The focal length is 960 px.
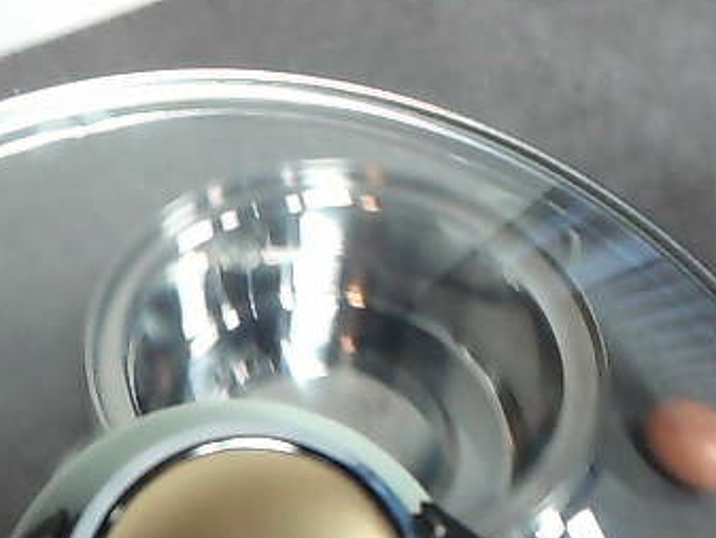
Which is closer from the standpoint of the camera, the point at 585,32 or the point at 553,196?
the point at 553,196

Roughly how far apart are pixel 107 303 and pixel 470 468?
205mm

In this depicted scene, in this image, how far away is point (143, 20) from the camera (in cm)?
82.8

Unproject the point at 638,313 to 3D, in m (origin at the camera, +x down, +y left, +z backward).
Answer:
(0.010, -0.059, -0.215)

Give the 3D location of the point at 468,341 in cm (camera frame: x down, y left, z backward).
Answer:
(3.6, -5.4, -48.5)

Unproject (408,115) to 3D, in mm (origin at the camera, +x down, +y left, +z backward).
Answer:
(-34, -11, -219)

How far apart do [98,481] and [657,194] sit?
2.175 feet

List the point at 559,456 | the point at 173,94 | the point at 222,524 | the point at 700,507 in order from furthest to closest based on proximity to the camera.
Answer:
1. the point at 700,507
2. the point at 559,456
3. the point at 173,94
4. the point at 222,524

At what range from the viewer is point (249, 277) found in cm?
45.8

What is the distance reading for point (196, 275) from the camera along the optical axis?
17.94 inches

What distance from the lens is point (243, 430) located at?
4.40 inches

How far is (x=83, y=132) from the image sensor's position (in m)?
0.209

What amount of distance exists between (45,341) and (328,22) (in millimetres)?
410

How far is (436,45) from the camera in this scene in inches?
32.63

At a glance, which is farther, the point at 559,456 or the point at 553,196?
the point at 559,456

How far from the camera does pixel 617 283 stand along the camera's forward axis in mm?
218

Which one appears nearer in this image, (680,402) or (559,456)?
(559,456)

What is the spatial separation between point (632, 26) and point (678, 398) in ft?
1.321

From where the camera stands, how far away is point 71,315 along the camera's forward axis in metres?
0.569

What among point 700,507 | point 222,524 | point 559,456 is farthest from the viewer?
point 700,507

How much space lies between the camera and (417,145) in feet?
0.749

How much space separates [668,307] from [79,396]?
39.7 centimetres

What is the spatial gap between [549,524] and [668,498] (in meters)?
0.171
